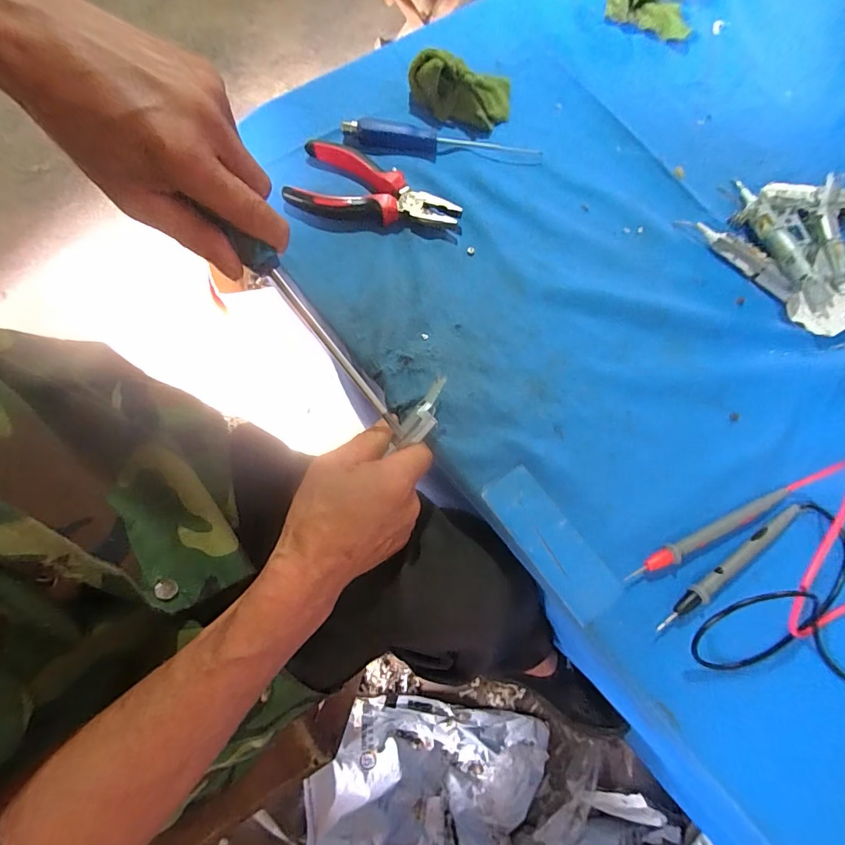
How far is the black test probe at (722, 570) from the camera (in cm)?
31.0
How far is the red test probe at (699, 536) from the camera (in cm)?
31.6
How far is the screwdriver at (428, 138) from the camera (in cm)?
42.2
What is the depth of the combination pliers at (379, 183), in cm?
39.9
